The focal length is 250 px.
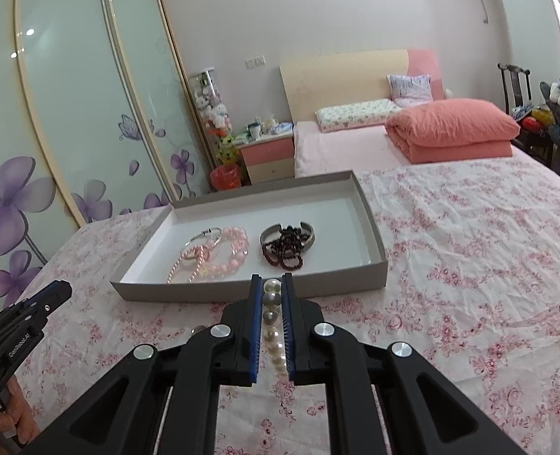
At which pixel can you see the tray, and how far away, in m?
[369, 235], 0.278 m

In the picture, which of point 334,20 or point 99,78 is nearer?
point 99,78

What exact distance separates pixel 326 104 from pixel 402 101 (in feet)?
2.23

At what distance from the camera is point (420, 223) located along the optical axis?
0.28 meters

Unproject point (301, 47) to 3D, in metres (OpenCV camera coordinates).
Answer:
(0.205, -1.571, 1.784)

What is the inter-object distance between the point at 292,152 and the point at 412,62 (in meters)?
1.44

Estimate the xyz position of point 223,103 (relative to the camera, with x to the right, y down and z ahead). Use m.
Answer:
(-0.524, -1.160, 2.111)

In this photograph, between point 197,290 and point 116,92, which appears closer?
point 197,290

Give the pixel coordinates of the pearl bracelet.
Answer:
(272, 312)

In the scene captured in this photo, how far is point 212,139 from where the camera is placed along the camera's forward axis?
2.14 meters

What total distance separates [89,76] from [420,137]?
1.77 meters

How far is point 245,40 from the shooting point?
176.3cm

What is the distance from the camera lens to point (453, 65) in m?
1.64

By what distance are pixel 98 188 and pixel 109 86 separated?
66.2 centimetres

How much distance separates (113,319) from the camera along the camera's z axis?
0.848 feet

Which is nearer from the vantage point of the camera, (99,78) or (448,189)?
(448,189)

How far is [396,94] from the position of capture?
176.6 centimetres

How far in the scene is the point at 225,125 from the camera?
207.1 centimetres

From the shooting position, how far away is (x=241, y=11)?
1600mm
